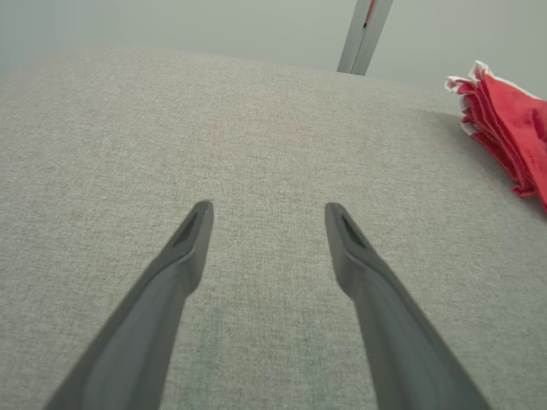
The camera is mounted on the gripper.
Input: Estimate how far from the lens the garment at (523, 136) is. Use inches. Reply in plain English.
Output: The range from the camera to the garment at (523, 136) is 9.3 in.
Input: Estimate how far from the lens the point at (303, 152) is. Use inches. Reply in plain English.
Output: The range from the camera to the point at (303, 152) is 9.3 in.
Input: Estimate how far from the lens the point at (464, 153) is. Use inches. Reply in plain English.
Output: The range from the camera to the point at (464, 153) is 10.7 in.
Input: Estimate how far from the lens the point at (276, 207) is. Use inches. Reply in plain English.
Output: The range from the camera to the point at (276, 207) is 7.6 in.
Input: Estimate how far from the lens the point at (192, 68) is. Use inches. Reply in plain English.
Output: The range from the camera to the point at (192, 68) is 13.1 in.
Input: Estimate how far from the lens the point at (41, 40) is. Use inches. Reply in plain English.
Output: The range from the camera to the point at (41, 40) is 25.4 in.
